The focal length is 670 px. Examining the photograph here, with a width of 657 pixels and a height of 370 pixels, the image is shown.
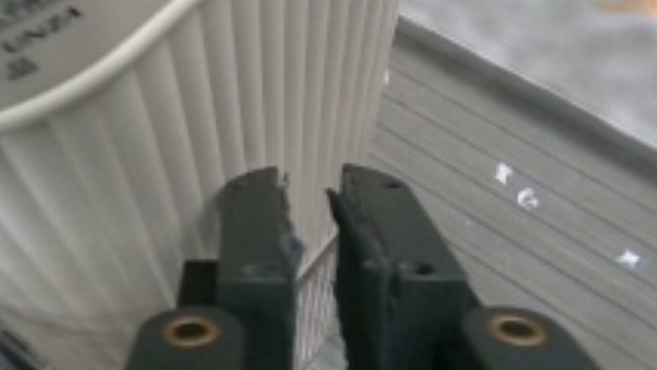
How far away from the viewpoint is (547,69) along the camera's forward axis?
0.668 feet

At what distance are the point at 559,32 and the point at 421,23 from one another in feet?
0.14

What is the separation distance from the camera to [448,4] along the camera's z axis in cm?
20.8

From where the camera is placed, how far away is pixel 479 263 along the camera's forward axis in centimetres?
18.0

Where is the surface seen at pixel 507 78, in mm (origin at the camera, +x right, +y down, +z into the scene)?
(53, -32, 209)

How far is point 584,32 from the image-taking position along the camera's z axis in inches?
7.36

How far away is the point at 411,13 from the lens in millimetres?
215

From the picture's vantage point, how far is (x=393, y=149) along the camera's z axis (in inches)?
7.69

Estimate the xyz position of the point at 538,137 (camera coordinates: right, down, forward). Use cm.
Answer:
(5.9, -1.4, 20.0)

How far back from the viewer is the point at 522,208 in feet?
0.62

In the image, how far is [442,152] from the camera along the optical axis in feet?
0.64

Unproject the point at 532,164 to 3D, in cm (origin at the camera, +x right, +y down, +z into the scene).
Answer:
(5.6, -0.6, 19.6)

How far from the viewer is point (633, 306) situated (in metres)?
0.18
